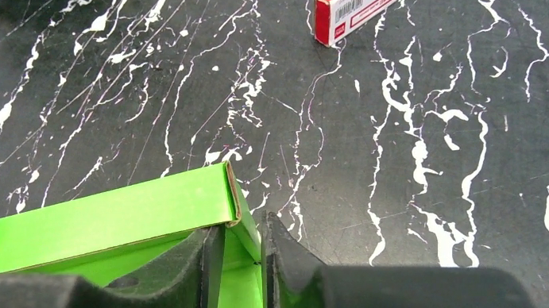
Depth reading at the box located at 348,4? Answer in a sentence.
I'd say 22.8 centimeters.
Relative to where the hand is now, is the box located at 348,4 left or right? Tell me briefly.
Easy: right.
